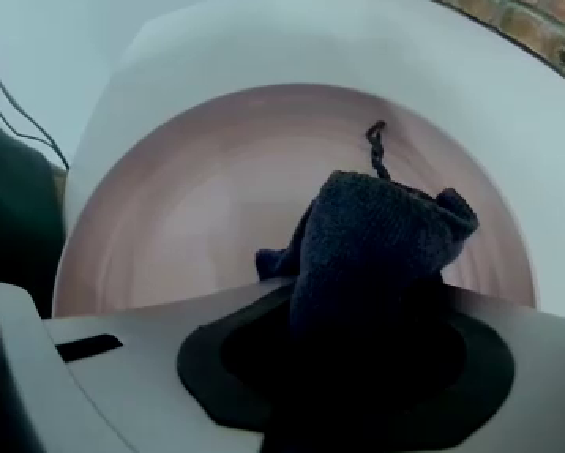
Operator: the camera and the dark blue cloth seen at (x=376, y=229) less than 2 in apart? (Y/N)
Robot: N.
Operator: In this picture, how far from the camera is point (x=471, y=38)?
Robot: 191 mm.
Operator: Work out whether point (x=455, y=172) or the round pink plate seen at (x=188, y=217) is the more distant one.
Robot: The round pink plate seen at (x=188, y=217).
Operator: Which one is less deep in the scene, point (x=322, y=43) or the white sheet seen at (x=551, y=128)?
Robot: The white sheet seen at (x=551, y=128).
